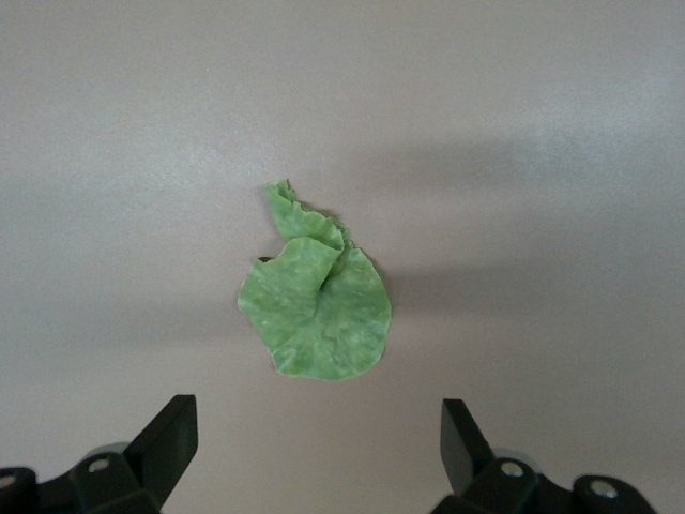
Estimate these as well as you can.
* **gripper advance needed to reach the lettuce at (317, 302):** 0.142 metres
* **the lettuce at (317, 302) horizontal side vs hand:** Left
